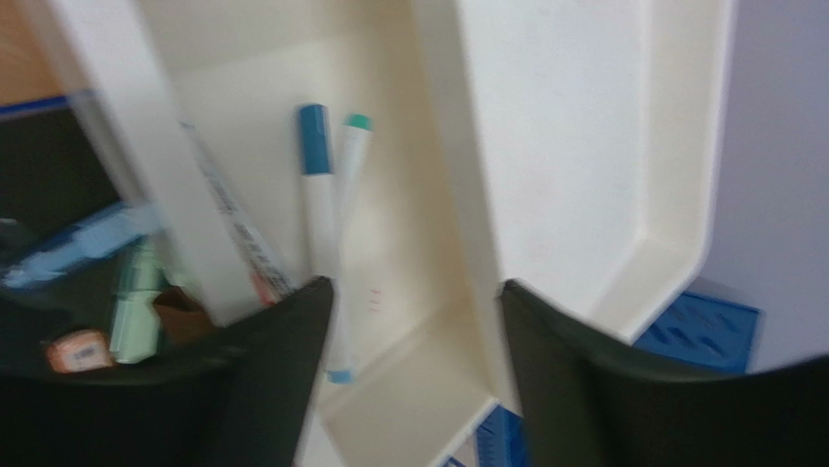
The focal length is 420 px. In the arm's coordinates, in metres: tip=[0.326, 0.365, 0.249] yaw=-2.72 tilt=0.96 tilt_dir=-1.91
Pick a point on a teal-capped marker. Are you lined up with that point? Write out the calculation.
Teal-capped marker: pixel (352, 165)
Going straight down, the gripper lands at: (302, 241)
Offset right in the image ≈ 0.025 m
Offset up in the image ≈ 0.035 m
Image right, in the arm's axes = (cos(yaw), sin(yaw)) = (cos(-2.72), sin(-2.72)) = (-0.912, -0.409)
Image up, in the arm's axes = (-sin(yaw), cos(yaw)) = (0.409, -0.912)
Move = offset right × image right + offset up × image up = 0.025 × (-0.912, -0.409) + 0.035 × (0.409, -0.912) = (-0.008, -0.042) m
New position = tip + move = (0.326, 0.365) + (-0.008, -0.042) = (0.318, 0.323) m
Distance to move = √((-0.008)² + (-0.042)²) = 0.043 m
Lined up (within 0.02 m)? 0.043 ≥ 0.02, so no
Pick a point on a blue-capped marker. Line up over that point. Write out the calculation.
Blue-capped marker: pixel (315, 196)
Going straight down, the gripper lands at: (302, 241)
Offset right in the image ≈ 0.004 m
Offset up in the image ≈ 0.023 m
Image right, in the arm's axes = (cos(yaw), sin(yaw)) = (cos(-2.72), sin(-2.72)) = (-0.912, -0.409)
Image up, in the arm's axes = (-sin(yaw), cos(yaw)) = (0.409, -0.912)
Move = offset right × image right + offset up × image up = 0.004 × (-0.912, -0.409) + 0.023 × (0.409, -0.912) = (0.006, -0.023) m
New position = tip + move = (0.326, 0.365) + (0.006, -0.023) = (0.332, 0.342) m
Distance to move = √(0.006² + (-0.023)²) = 0.024 m
Lined up before moving (within 0.02 m)? 0.024 ≥ 0.02, so no
